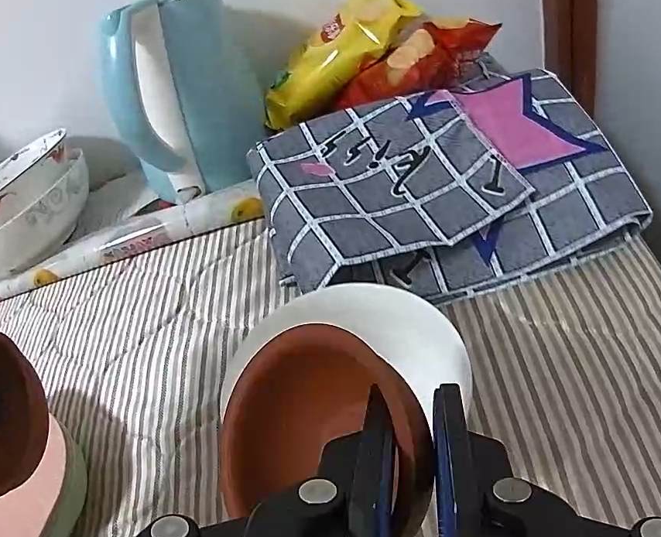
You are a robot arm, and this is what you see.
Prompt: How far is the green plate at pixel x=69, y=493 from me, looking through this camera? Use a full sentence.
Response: The camera is separated from the green plate at pixel x=69, y=493 by 24.2 cm.

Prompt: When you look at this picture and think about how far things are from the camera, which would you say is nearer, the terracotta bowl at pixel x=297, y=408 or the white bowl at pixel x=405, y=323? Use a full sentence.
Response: The terracotta bowl at pixel x=297, y=408 and the white bowl at pixel x=405, y=323 differ in depth, and the closer of them is the terracotta bowl.

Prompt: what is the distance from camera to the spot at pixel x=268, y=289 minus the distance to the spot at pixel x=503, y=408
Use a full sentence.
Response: The camera's distance to the spot at pixel x=268, y=289 is greater than its distance to the spot at pixel x=503, y=408 by 11.6 cm.

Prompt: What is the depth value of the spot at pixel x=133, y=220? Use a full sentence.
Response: Along the camera's viewing axis, the spot at pixel x=133, y=220 is 43.3 cm out.

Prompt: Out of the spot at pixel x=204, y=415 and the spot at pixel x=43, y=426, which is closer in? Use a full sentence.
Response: In the depth comparison of the spot at pixel x=204, y=415 and the spot at pixel x=43, y=426, the closer one is the spot at pixel x=43, y=426.

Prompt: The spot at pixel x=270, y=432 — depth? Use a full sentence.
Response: Looking through the camera, the spot at pixel x=270, y=432 is about 11.9 cm away.

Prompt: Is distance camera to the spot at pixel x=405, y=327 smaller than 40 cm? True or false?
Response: true

